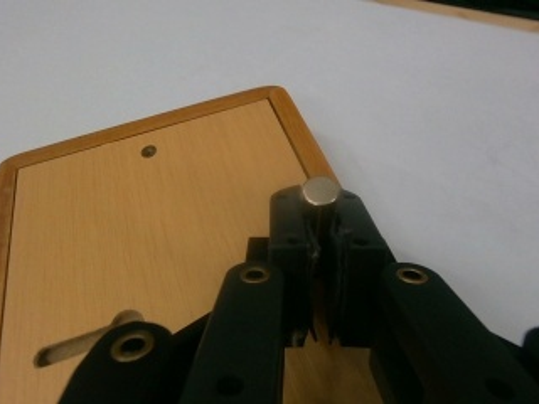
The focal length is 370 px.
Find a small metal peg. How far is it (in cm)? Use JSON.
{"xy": [320, 192], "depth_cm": 8.8}
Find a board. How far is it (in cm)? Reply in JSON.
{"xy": [138, 244], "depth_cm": 10.2}
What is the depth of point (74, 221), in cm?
11.2
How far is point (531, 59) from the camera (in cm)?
22.0
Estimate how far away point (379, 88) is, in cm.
20.9
